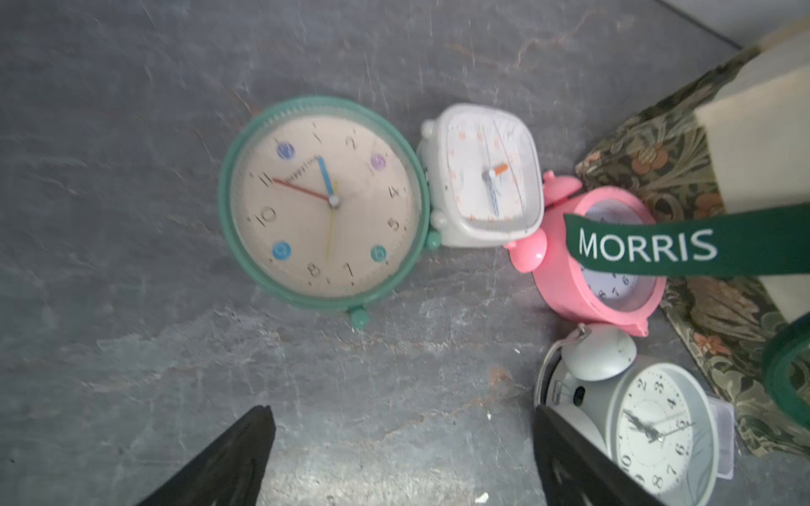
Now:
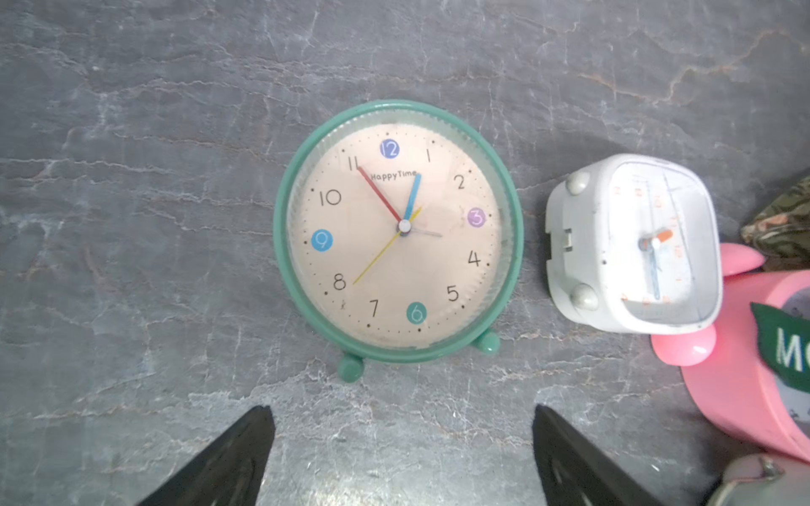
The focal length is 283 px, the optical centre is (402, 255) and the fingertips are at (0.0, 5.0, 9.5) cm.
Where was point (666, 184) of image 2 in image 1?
[495, 127]
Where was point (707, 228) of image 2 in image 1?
[531, 160]
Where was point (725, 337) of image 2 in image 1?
[553, 243]
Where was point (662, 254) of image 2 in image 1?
[501, 183]
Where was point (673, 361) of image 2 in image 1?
[524, 268]
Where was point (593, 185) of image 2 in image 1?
[436, 130]
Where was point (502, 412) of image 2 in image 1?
[393, 323]
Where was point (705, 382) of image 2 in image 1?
[545, 280]
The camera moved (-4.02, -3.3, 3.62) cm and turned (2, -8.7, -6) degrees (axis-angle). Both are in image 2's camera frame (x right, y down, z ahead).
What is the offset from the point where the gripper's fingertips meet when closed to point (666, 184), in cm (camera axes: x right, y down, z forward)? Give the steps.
Match in image 1: (495, 127)
Lens distortion: small
With the camera's turn undone = (495, 127) rotated by (-2, 8.7, 6) degrees = (557, 144)
Parallax in x = 557 - 666 = -109 px
Pixels from centre = 557 - 402 = 155 px
Depth = (focal length × move right - pixels from centre × move ahead) / parallax = (283 × (-4.02) - 155 × 3.62) / (-109) = (-1137.66 - 561.1) / (-109) = -1698.76 / (-109) = 15.6 cm
Right of the camera ≈ 14.6 cm
Down from the camera ≈ -3.7 cm
Offset = (right, down, depth) - fingertips = (14.6, -3.7, 15.6) - (0.0, 5.0, 9.5) = (14.6, -8.7, 6.1) cm
Between the fingers? no
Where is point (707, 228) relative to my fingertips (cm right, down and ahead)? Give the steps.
Match in image 1: (531, 160)
Lens distortion: small
With the camera's turn undone = (531, 160) rotated by (-2, 8.7, 6) degrees = (595, 180)
Parallax in x = 595 - 707 = -112 px
Pixels from centre = 595 - 402 = 193 px
Depth = (focal length × move right - pixels from centre × move ahead) / parallax = (283 × (-4.02) - 193 × 3.62) / (-112) = (-1137.66 - 698.66) / (-112) = -1836.32 / (-112) = 16.4 cm
Right of the camera = (x - centre x) × depth / focal length = (707 - 402) × 16.4 / 283 = 17.7 cm
Down from the camera = (y - centre y) × depth / focal length = (228 - 255) × 16.4 / 283 = -1.6 cm
Offset = (right, down, depth) - fingertips = (17.7, -1.6, 16.4) - (0.0, 5.0, 9.5) = (17.7, -6.6, 6.9) cm
Between the fingers? no
